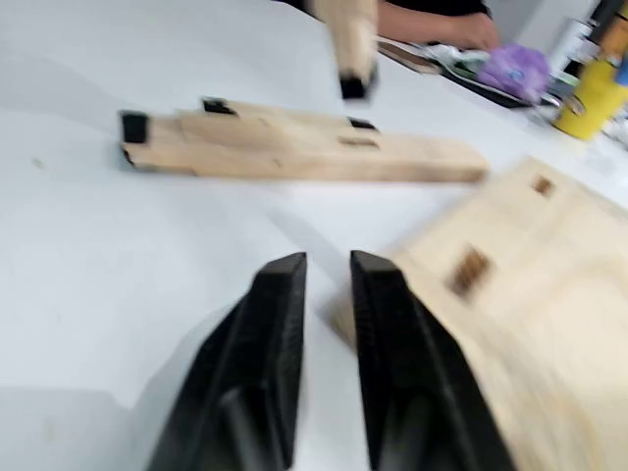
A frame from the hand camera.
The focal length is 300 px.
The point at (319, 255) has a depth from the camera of 0.146 m.
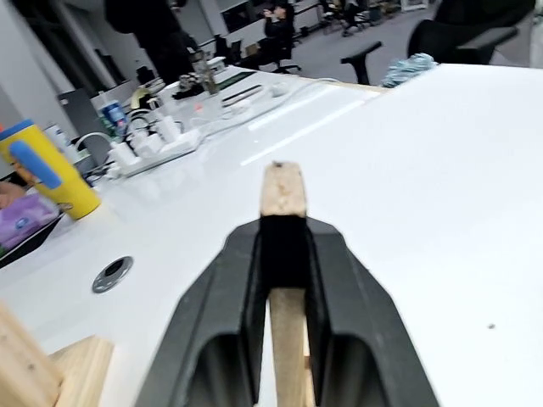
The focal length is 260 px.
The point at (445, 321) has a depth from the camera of 0.162 m.
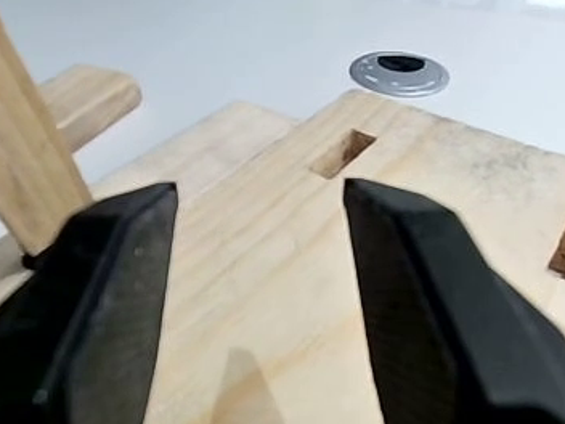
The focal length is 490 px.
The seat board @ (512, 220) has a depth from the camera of 0.165 m.
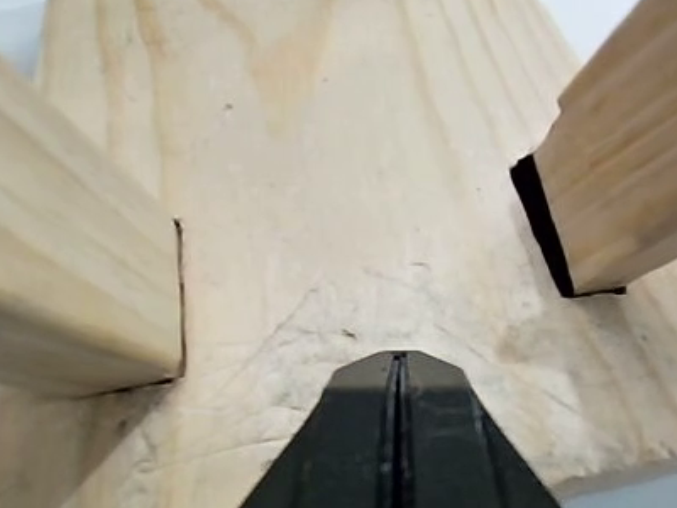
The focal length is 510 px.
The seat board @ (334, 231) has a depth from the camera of 0.120 m.
